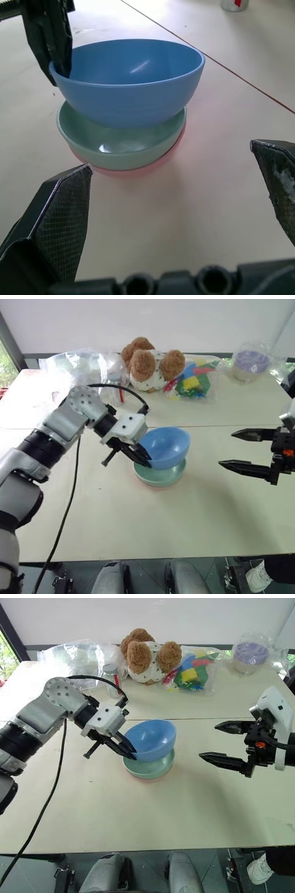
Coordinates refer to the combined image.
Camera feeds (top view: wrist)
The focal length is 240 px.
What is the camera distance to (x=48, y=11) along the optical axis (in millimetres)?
182

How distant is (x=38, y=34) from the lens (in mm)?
190

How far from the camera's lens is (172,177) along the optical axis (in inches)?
10.43

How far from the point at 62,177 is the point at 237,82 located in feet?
1.150

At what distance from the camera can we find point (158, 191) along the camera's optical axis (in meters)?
0.255

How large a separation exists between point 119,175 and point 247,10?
46.9cm

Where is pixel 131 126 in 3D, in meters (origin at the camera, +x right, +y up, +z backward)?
(-0.014, 0.018, -0.208)

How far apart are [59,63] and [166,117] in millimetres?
100

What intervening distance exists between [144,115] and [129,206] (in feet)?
0.328

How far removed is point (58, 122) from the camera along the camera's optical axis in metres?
0.231

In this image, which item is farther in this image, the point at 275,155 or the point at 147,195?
the point at 147,195

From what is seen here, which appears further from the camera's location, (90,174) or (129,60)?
(129,60)

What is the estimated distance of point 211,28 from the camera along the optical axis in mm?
466

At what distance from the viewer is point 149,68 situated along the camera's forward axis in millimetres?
260

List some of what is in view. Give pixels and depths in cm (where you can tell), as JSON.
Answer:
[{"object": "pink bowl", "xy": [141, 168]}, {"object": "green bowl", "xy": [123, 145], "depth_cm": 25.0}]

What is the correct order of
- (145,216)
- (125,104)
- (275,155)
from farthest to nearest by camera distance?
(145,216)
(125,104)
(275,155)

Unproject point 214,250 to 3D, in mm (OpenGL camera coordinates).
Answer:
(62, -96, -223)

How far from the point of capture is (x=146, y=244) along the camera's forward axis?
22.7 centimetres
